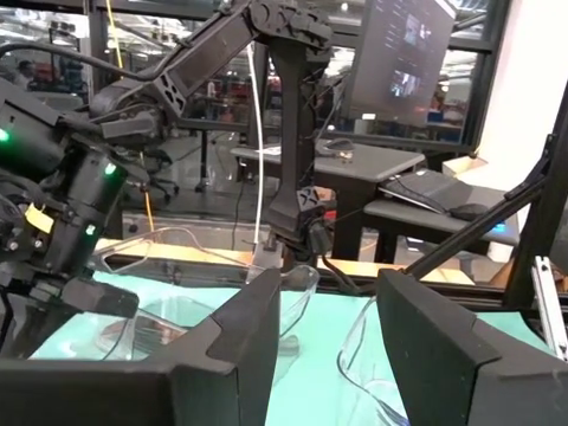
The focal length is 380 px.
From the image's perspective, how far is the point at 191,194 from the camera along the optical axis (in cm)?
373.3

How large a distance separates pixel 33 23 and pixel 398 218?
3.407 meters

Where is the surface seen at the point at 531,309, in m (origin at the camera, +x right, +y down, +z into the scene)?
(0.401, 0.156, 0.604)

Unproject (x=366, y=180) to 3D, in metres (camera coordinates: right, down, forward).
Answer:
(0.208, -0.082, 0.967)

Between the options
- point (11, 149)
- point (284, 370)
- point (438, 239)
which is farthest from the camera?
point (438, 239)

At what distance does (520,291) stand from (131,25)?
343.6 centimetres

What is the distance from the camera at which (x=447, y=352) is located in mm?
66

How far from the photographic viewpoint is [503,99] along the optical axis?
314.6 centimetres

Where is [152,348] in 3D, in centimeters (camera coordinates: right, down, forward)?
(-15.7, 16.2, 45.6)

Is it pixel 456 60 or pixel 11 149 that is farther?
pixel 456 60

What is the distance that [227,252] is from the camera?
733mm

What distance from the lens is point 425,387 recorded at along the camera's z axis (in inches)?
2.94

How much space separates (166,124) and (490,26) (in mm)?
3816

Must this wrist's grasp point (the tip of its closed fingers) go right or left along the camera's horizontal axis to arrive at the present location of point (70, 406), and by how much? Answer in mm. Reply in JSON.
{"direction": "left", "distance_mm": 33}

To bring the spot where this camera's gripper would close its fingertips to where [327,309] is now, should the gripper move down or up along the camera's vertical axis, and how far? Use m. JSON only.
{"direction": "down", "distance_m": 0.126}

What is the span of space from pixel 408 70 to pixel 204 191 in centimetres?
292.7

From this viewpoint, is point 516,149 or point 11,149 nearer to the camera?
point 11,149

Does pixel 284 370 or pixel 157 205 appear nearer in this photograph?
pixel 284 370

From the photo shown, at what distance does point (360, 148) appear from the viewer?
4.442 feet

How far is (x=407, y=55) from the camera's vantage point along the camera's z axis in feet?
3.349

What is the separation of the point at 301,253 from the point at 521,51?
3.324m

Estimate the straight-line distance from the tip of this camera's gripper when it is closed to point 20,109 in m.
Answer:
0.321

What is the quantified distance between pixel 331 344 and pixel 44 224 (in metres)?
0.356

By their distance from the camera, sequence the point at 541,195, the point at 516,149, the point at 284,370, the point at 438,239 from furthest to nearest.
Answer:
1. the point at 516,149
2. the point at 438,239
3. the point at 541,195
4. the point at 284,370

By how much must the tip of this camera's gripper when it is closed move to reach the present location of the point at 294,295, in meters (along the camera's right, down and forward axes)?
(0.003, 0.106, 0.479)

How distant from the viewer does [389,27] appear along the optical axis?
88.6cm

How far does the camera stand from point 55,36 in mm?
3048
